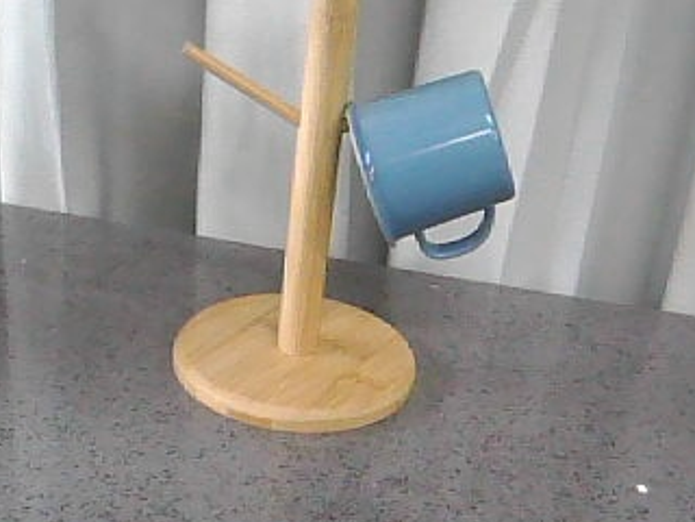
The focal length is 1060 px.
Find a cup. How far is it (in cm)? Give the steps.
Position in the image: (428, 142)
Opposite edges: (368, 191), (505, 151)
Size in pixels = sqrt((505 - 368)**2 + (191 - 151)**2) = 143 px
Physical size ~ 6.8 cm
Depth = focal length * physical size / size in pixels = 1060 * 6.8 / 143 = 50.4 cm
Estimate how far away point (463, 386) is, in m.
0.585
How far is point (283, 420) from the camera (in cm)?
52.0
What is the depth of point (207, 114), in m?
0.691
